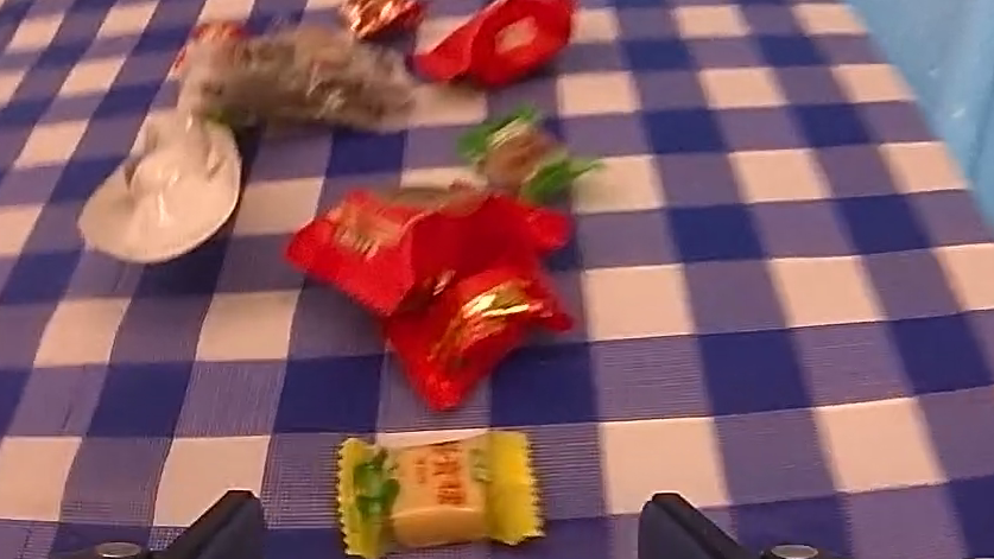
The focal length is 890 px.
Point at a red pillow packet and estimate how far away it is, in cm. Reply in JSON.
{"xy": [501, 40], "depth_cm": 32.6}
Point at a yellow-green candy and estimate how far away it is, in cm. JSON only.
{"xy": [436, 494], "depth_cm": 19.8}
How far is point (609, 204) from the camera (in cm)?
27.9
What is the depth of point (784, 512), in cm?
19.5
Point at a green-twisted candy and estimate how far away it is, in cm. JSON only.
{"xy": [527, 156], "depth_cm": 27.9}
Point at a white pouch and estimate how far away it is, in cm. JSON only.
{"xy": [165, 201], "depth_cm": 26.3}
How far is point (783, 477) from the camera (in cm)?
20.2
